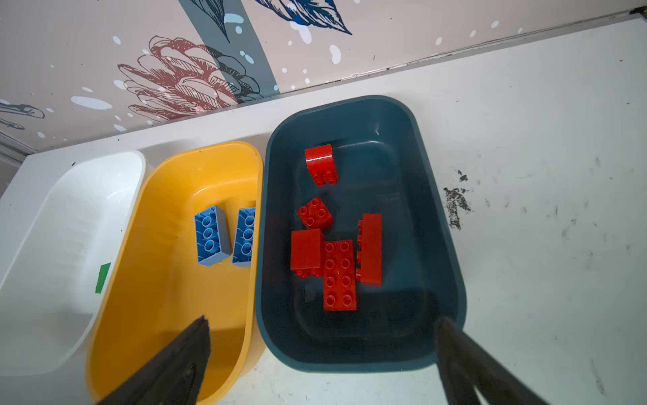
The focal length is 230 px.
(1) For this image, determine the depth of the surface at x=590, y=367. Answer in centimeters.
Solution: 17.8 cm from the camera.
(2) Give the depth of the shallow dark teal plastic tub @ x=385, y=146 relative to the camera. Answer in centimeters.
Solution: The camera is 29.4 cm from the shallow dark teal plastic tub @ x=385, y=146.
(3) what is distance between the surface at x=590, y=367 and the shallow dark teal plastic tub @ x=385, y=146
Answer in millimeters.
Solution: I'd say 256 mm.
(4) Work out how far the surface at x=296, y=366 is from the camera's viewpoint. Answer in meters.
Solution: About 0.166 m.
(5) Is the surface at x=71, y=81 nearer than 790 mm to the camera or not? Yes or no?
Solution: yes
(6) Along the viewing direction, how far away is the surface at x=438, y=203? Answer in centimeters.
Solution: Around 19.1 cm.
